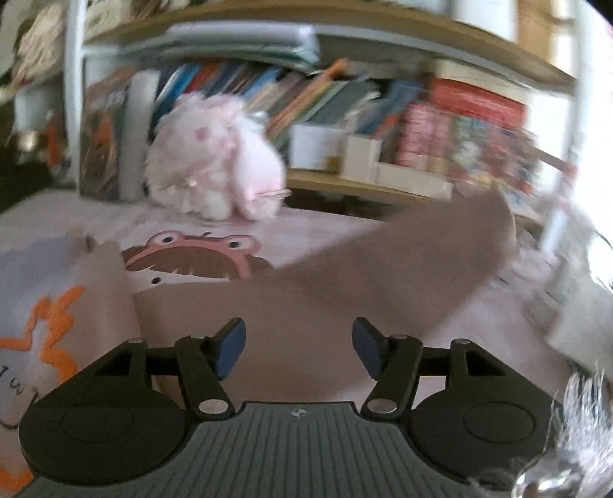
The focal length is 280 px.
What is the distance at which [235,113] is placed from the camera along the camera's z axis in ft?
1.125

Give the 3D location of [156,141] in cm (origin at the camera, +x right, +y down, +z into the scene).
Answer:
(-22.5, -18.2, 39.7)

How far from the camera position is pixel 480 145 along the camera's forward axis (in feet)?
1.232

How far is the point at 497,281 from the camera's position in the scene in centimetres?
29.4

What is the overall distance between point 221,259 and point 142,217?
177mm

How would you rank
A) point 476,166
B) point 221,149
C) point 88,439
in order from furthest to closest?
point 476,166, point 221,149, point 88,439

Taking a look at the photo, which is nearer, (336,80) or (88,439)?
(88,439)

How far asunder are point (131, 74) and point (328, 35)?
347 mm

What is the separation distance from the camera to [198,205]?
1.194 feet

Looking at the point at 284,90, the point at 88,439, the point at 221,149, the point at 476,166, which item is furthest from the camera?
the point at 284,90

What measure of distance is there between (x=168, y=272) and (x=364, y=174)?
1.049 ft

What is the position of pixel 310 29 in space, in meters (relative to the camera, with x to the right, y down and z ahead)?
(0.019, -0.304, 0.298)

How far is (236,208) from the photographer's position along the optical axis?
1.235ft

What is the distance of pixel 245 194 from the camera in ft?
1.143

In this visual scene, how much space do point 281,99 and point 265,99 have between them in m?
0.029

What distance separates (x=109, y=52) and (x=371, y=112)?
1.907 feet

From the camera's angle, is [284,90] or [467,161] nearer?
[467,161]

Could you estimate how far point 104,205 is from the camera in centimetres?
41.1

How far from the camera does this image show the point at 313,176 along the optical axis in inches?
17.71

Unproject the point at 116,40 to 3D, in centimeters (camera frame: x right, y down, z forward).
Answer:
(-36.8, -43.8, 37.1)

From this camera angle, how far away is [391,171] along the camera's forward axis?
1.387 ft

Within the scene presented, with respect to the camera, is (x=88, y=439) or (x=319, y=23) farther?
(x=319, y=23)

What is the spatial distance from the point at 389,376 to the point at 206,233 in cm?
32.0
